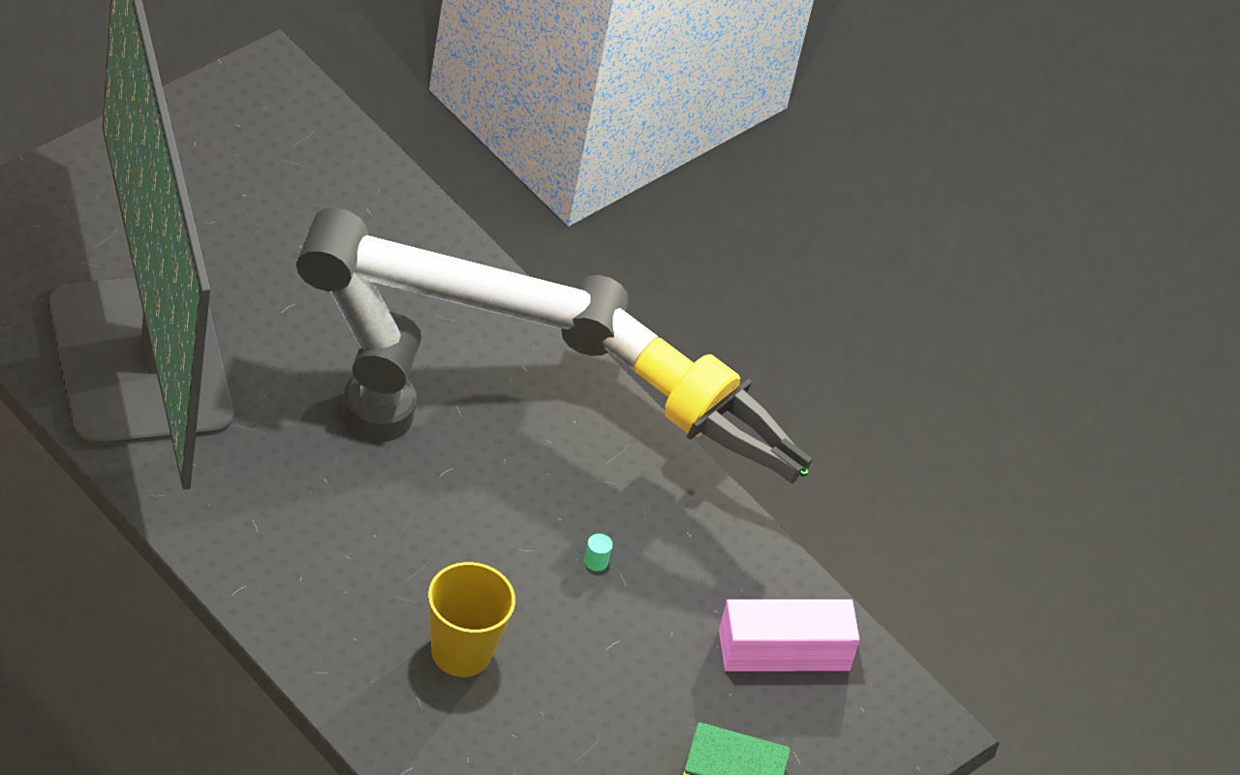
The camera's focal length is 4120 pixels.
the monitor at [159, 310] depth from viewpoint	4.21 m
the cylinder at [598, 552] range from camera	4.29 m
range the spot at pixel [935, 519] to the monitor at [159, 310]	1.37 m
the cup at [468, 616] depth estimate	4.23 m
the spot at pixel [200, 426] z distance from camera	4.35 m
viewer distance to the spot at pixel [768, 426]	4.34 m
